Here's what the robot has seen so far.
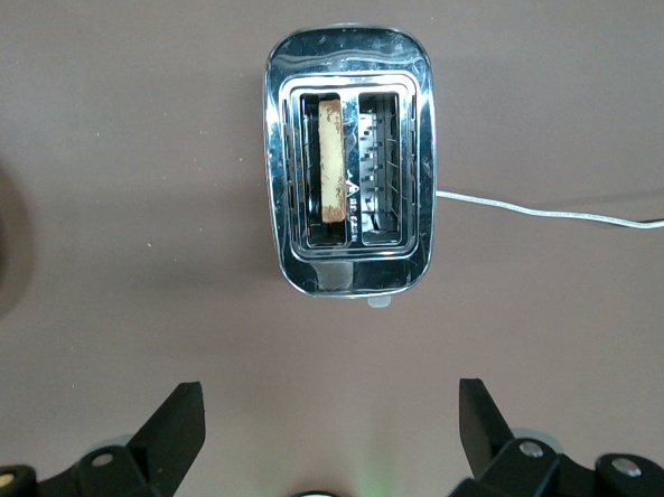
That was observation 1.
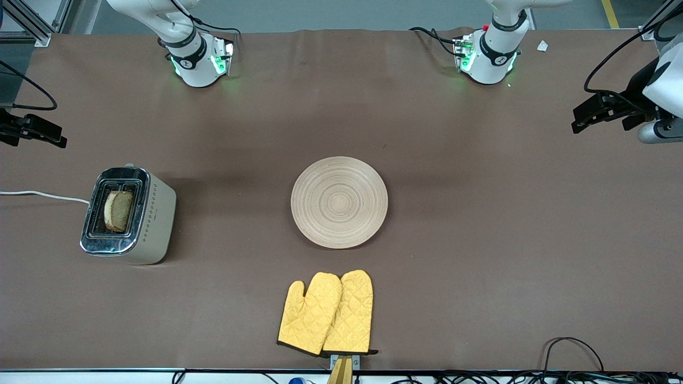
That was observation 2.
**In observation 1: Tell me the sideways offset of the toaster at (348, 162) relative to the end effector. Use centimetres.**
0.2 cm right

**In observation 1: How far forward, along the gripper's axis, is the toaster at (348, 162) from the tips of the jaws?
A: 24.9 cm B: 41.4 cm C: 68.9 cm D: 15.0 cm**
A

